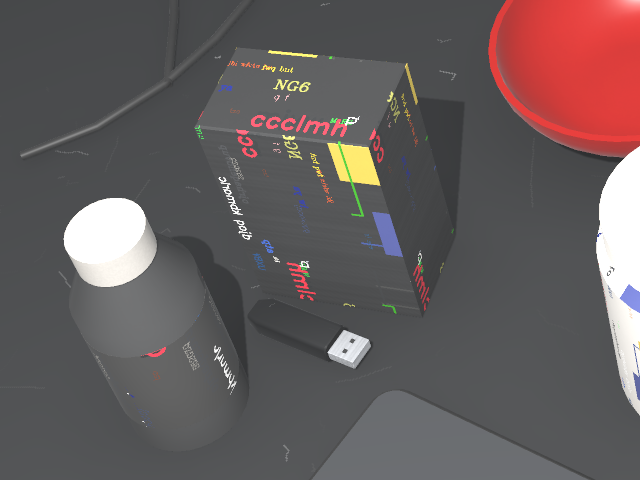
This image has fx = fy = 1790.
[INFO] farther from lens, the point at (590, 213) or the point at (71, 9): the point at (71, 9)
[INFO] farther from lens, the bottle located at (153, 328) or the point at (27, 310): the point at (27, 310)
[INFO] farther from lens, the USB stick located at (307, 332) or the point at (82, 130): the point at (82, 130)
